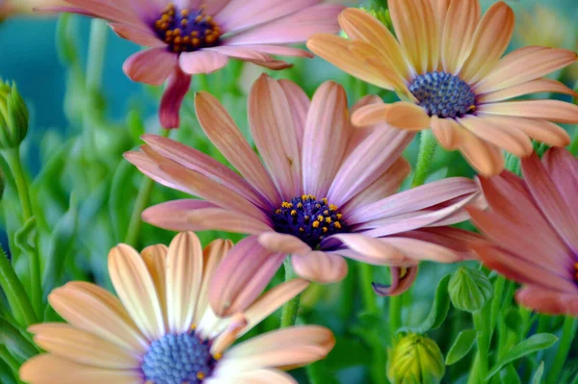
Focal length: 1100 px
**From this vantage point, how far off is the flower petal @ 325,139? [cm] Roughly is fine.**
Maybe 19 cm.

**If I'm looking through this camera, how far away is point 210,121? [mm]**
Looks like 188 mm.

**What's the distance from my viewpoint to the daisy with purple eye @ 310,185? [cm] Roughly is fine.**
The camera is 20 cm from the daisy with purple eye @ 310,185.

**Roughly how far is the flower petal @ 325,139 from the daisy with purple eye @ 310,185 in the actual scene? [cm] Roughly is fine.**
Best guess: 1 cm.

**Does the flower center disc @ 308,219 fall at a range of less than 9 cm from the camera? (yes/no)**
no

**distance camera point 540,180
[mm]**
187 mm, roughly.

